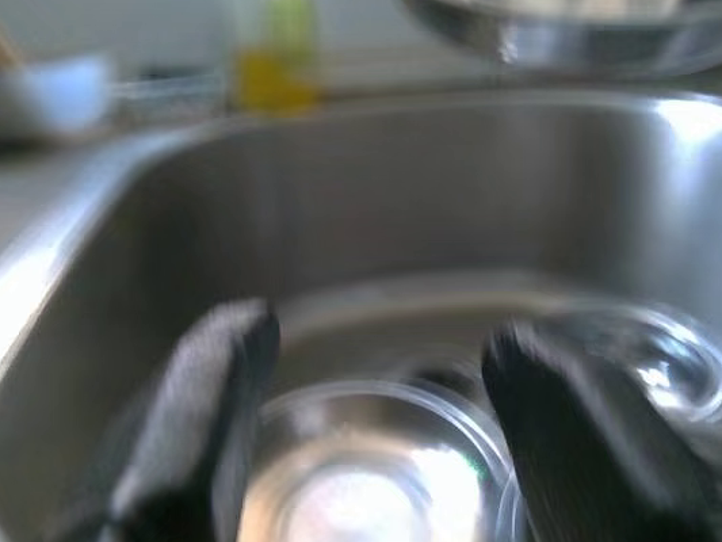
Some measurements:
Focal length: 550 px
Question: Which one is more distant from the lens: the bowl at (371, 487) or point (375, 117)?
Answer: point (375, 117)

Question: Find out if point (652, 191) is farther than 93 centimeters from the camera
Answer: no

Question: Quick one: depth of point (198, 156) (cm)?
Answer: 41.6 centimeters

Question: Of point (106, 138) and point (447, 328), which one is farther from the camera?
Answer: point (447, 328)

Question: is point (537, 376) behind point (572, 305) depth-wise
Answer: no

